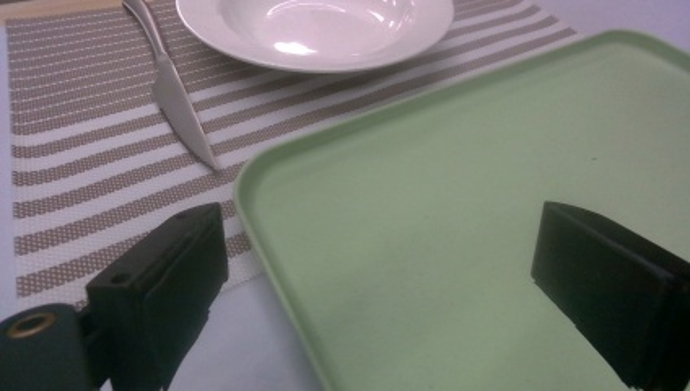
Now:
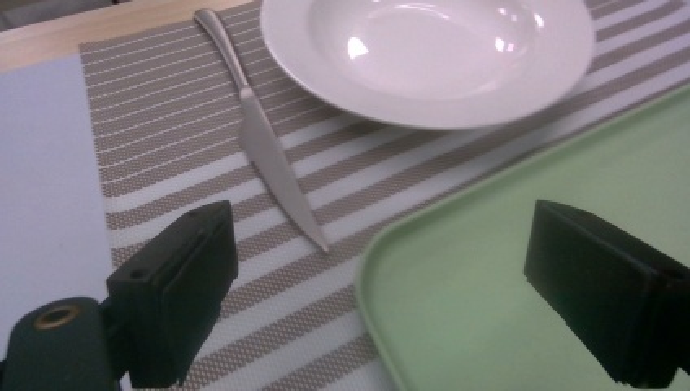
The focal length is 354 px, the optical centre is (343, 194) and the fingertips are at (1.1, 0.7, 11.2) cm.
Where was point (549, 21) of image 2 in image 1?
[419, 2]
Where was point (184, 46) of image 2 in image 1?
[111, 25]
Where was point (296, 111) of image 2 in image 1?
[209, 75]
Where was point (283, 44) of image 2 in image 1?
[194, 14]
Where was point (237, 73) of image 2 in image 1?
[157, 45]
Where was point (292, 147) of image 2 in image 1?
[200, 100]
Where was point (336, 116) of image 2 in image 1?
[243, 78]
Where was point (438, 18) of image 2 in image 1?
[337, 11]
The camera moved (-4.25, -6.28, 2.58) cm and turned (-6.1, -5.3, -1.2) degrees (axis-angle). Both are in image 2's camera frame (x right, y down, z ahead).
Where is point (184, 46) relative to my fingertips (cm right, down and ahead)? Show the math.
Match in image 1: (111, 25)
Lens distortion: small
Corrected for the turn = (111, 25) rotated by (6.1, 5.3, 1.2) degrees = (148, -17)
Disparity in y = -17 - 46 = -63 px
Pixels from centre = -17 - 194 = -211 px
Depth = (focal length · move down - pixels from centre · move ahead) / disparity = (354 · (-6.28) - (-211) · 2.58) / (-63) = (-2223.12 - (-544.38)) / (-63) = -1678.74 / (-63) = 26.6 cm
Right of the camera ≈ -12.1 cm
Down from the camera ≈ -11.3 cm
From the fingertips = (right, down, depth) - fingertips = (-12.1, -11.3, 26.6) - (1.1, 0.7, 11.2) = (-13.2, -12.0, 15.4) cm
Between the fingers? no
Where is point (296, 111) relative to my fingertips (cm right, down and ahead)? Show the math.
Match in image 1: (209, 75)
Lens distortion: small
Corrected for the turn = (209, 75) rotated by (6.1, 5.3, 1.2) degrees = (243, 33)
Disparity in y = 33 - 111 = -78 px
Pixels from centre = 33 - 194 = -161 px
Depth = (focal length · move down - pixels from centre · move ahead) / disparity = (354 · (-6.28) - (-161) · 2.58) / (-78) = (-2223.12 - (-415.38)) / (-78) = -1807.74 / (-78) = 23.2 cm
Right of the camera = (x - centre x) · depth / focal length = (296 - 343) · 23.2 / 354 = -3.1 cm
Down from the camera = (y - centre y) · depth / focal length = (111 - 194) · 23.2 / 354 = -5.4 cm
From the fingertips = (right, down, depth) - fingertips = (-3.1, -5.4, 23.2) - (1.1, 0.7, 11.2) = (-4.2, -6.1, 12.0) cm
Between the fingers? no
